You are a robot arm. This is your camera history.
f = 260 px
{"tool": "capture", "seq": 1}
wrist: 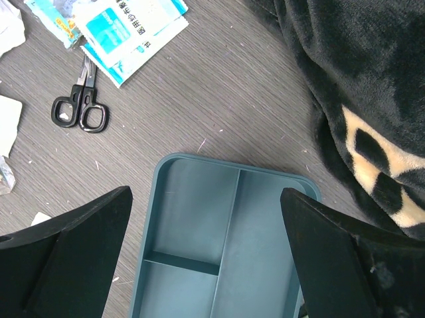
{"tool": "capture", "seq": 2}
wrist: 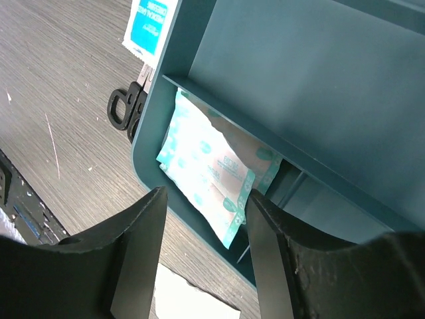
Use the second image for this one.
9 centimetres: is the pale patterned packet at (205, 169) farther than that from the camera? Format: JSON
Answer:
{"estimate": true}
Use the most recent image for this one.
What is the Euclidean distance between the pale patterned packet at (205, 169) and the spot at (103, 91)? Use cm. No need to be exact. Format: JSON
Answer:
{"estimate_cm": 14}
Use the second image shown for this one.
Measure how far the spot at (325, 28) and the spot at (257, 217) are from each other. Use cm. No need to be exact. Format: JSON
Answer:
{"estimate_cm": 10}
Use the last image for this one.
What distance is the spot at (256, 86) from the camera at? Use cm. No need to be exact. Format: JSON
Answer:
{"estimate_cm": 16}
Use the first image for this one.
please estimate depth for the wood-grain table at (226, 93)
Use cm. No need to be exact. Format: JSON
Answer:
{"estimate_cm": 27}
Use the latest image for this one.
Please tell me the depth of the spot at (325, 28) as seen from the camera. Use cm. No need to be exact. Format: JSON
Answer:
{"estimate_cm": 13}
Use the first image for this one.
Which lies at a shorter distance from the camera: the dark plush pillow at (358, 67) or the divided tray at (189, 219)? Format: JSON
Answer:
{"estimate": "dark plush pillow"}
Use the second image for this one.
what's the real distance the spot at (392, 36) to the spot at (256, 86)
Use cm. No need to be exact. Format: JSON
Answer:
{"estimate_cm": 7}
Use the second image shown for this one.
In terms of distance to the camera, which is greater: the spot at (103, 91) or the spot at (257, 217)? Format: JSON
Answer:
{"estimate": "spot at (103, 91)"}
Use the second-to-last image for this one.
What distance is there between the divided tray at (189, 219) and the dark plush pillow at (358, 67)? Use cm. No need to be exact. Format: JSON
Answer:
{"estimate_cm": 20}
